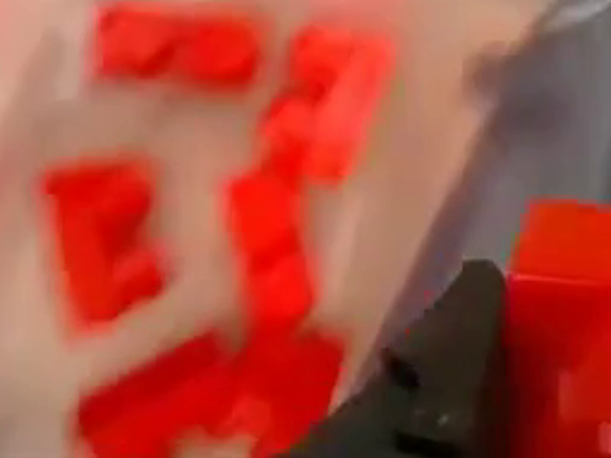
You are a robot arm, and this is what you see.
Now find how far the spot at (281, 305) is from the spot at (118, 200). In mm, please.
Roughly 76 mm.
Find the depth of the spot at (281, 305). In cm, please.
The camera is 32.8 cm from the spot at (281, 305).
